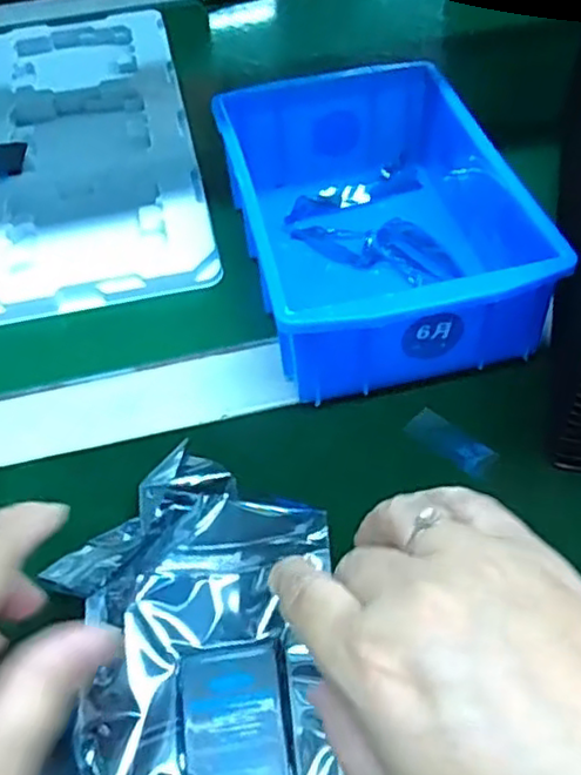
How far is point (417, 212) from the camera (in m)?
0.376
